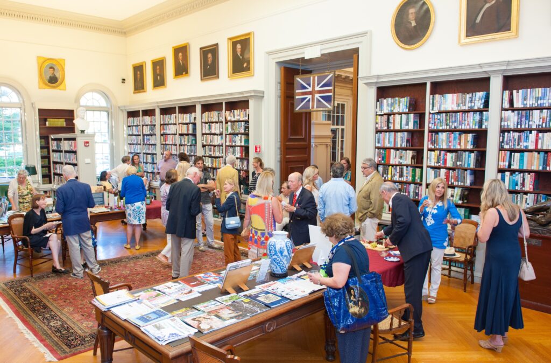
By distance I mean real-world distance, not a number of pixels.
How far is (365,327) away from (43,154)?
11702mm

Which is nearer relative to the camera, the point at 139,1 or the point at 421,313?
the point at 421,313

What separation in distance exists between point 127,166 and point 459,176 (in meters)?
7.06

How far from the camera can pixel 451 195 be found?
6238 millimetres

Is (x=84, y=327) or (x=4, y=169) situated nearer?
(x=84, y=327)

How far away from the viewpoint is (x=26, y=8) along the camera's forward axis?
1101 cm

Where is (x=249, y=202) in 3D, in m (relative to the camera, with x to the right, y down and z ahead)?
(-0.32, 0.26, 5.02)

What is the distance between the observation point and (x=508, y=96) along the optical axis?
5.62 m

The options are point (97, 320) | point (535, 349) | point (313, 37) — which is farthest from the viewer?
point (313, 37)

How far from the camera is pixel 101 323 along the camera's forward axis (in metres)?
3.18

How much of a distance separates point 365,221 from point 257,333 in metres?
3.72

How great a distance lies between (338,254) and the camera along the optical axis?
2.93m

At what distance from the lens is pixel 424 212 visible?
520 centimetres

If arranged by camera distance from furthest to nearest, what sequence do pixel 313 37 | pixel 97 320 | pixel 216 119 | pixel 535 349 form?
pixel 216 119 → pixel 313 37 → pixel 535 349 → pixel 97 320

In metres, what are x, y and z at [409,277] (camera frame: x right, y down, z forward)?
(1.35, 0.97, 4.08)

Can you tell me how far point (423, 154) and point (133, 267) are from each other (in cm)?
504

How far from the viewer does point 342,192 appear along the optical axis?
569cm

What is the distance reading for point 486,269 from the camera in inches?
159

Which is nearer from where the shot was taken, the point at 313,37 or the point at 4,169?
the point at 313,37

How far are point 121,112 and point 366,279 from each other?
1203 centimetres

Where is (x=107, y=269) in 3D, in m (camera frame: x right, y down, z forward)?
(-2.73, 1.42, 6.57)

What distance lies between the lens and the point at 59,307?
510 cm

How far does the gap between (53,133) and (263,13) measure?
7.42 metres
